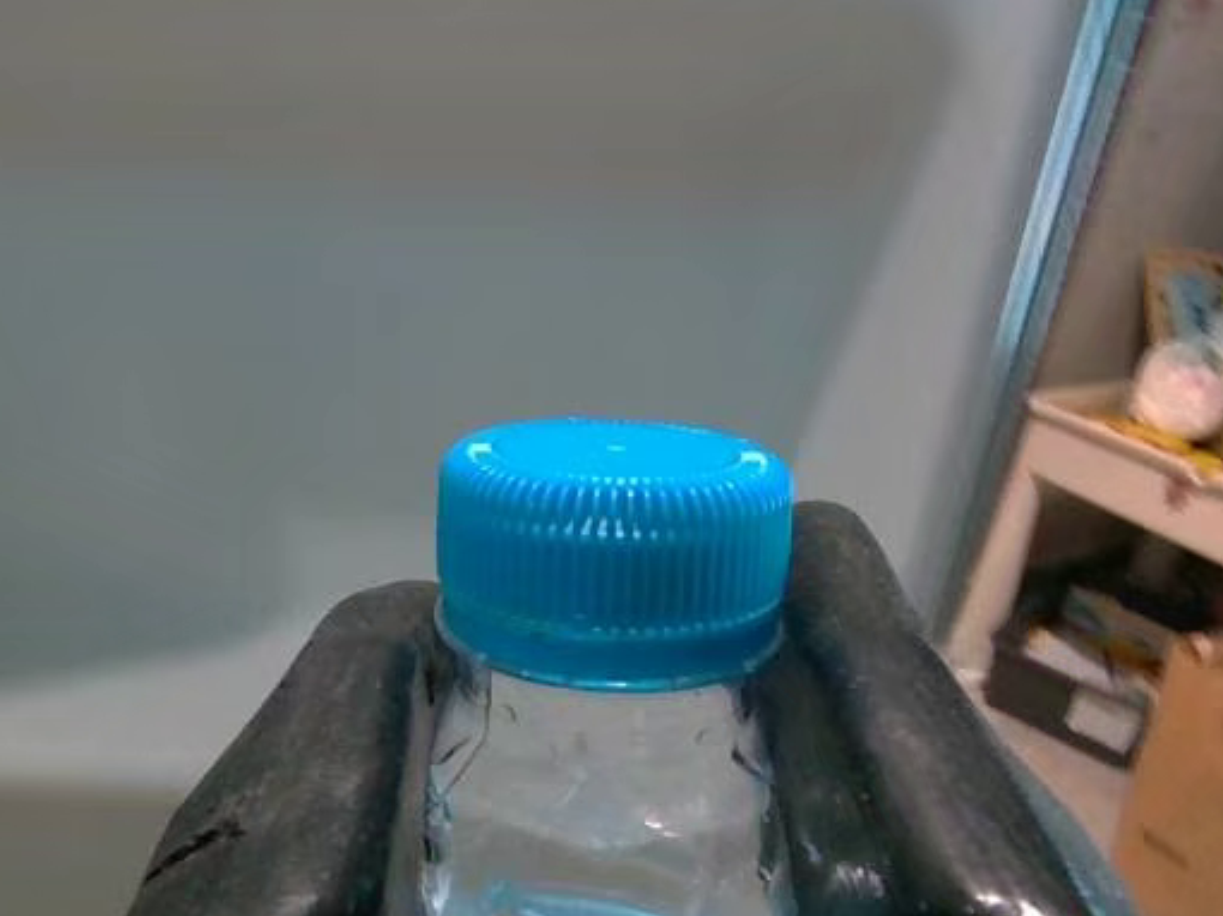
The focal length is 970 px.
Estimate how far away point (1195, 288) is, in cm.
128.0
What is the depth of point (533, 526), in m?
0.071
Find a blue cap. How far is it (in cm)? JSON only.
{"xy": [615, 547], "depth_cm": 6.9}
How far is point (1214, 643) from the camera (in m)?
1.003
